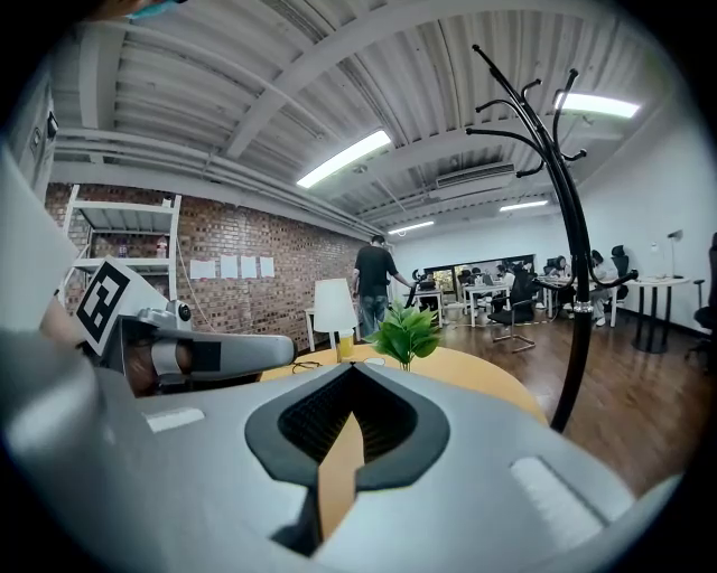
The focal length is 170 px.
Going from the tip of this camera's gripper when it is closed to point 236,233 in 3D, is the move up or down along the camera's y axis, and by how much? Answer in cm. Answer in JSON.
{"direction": "up", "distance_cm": 69.5}

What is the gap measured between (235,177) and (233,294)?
1526mm

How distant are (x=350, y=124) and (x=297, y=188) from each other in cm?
119.5

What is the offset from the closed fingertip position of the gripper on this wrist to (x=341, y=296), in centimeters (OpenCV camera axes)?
(-3.2, 0.4, 46.1)

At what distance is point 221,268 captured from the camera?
6.198 feet

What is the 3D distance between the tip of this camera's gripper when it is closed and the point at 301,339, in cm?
303.0

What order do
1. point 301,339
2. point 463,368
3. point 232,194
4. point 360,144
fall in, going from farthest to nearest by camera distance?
point 301,339 > point 232,194 > point 360,144 > point 463,368

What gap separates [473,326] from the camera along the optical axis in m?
2.937

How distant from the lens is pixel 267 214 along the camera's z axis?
2.513 m

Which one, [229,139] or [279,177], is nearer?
[229,139]

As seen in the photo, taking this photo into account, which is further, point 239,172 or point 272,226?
point 272,226

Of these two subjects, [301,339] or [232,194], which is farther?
[301,339]

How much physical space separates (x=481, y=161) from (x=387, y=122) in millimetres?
2000

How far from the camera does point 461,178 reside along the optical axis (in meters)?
2.435

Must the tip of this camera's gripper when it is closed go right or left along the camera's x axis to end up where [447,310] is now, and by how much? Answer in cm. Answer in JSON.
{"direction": "right", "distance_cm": 288.0}

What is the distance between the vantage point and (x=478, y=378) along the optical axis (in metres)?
0.447

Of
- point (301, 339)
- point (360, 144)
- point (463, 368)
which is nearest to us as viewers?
point (463, 368)

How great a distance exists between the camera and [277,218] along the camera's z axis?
2678 millimetres

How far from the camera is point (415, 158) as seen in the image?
205.7cm

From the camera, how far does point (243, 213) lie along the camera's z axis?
2175mm

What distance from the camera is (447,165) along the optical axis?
98.43 inches

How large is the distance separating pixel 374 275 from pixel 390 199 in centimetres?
259.2

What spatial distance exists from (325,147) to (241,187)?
138.5cm

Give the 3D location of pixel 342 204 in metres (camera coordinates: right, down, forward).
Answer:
(-0.243, -1.722, 3.736)

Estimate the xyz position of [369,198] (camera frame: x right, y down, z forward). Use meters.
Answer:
(0.376, -1.854, 3.708)

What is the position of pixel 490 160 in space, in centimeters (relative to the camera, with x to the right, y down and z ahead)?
(247.7, -214.0, 220.0)

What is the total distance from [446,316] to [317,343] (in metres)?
3.343
